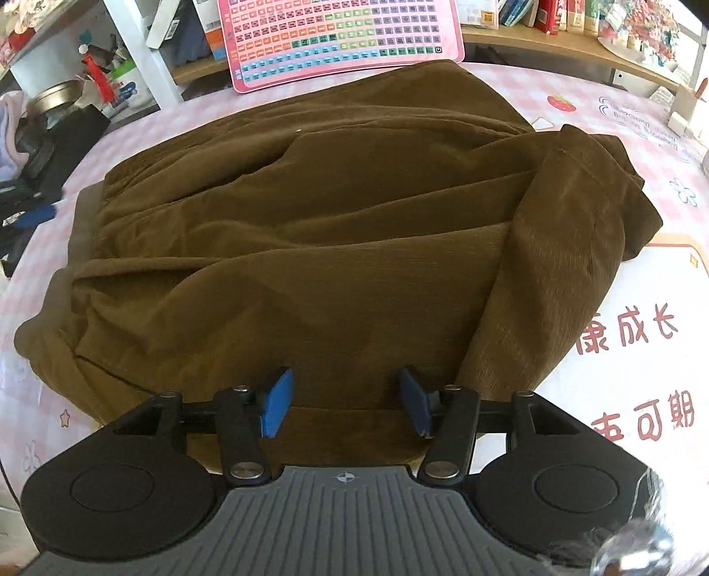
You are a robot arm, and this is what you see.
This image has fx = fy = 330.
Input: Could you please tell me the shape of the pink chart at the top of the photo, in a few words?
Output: Rectangular with rounded corners
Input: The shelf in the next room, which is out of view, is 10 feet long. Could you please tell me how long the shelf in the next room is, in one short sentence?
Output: The shelf in the next room is 10 feet long.
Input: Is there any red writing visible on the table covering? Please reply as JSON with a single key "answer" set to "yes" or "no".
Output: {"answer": "yes"}
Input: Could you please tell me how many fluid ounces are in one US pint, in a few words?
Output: 16 US fluid ounces
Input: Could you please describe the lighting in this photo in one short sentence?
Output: The scene is brightly lit, and the right side looks especially bright.
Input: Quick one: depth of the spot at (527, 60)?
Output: 35.0 cm.
